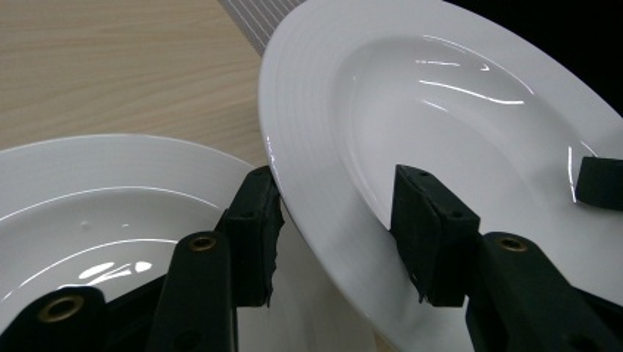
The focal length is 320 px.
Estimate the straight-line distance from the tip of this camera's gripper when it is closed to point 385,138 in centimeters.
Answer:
6.6

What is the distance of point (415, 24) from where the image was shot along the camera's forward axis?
0.172 meters

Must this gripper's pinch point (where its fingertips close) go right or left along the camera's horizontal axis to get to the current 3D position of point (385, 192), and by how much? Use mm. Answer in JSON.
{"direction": "right", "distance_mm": 25}

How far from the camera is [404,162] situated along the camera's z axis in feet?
0.535

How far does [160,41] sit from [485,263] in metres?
0.297

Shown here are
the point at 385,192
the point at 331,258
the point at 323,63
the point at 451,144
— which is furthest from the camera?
the point at 451,144

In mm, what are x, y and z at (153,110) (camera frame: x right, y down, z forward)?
(-115, -48, 231)

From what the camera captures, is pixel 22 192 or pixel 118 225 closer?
pixel 22 192

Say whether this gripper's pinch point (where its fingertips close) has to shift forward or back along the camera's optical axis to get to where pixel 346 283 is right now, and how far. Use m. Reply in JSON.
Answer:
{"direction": "back", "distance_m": 0.031}

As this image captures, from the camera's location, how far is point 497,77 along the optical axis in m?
0.184

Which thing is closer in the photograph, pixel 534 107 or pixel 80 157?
pixel 80 157

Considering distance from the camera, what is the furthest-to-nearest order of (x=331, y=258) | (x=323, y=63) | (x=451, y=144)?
1. (x=451, y=144)
2. (x=323, y=63)
3. (x=331, y=258)

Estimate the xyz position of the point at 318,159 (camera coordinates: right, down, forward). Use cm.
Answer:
(0.2, -0.5, 9.7)

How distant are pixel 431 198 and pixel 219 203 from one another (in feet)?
0.393

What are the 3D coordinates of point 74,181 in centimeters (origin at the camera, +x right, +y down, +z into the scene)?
(-11.2, 0.2, 14.9)

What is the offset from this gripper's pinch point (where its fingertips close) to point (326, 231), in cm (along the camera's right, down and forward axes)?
(-0.5, 0.8, -2.5)

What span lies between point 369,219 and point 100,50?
0.853 feet

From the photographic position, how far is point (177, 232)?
0.170 m

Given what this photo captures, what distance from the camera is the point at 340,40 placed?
0.463 feet

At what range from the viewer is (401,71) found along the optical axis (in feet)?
0.573

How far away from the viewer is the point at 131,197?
160 millimetres

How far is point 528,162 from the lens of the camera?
18.0cm

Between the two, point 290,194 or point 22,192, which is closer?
point 290,194

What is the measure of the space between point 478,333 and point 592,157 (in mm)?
138

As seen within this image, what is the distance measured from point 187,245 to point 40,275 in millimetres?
125

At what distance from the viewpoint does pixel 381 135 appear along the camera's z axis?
0.544 feet

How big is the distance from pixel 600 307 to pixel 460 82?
0.150 meters
